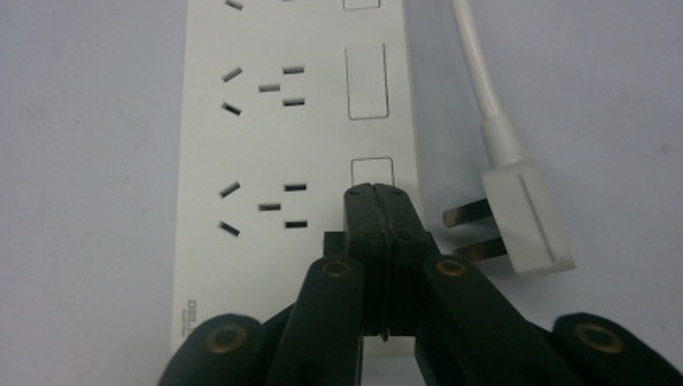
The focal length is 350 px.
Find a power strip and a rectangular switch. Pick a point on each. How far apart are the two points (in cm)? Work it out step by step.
Power strip: pixel (297, 106), depth ≈ 12.4 cm
Rectangular switch: pixel (366, 68), depth ≈ 12.4 cm
Gap across the image ≈ 2.8 cm
Depth gap = 12.4 - 12.4 = 0.0 cm
Straight-line distance = √(gap across the image² + depth gap²) = √(2.8² + 0.0²) = 2.8 cm
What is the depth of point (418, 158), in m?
0.116
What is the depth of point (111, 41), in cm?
16.8
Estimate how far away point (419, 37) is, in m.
0.150
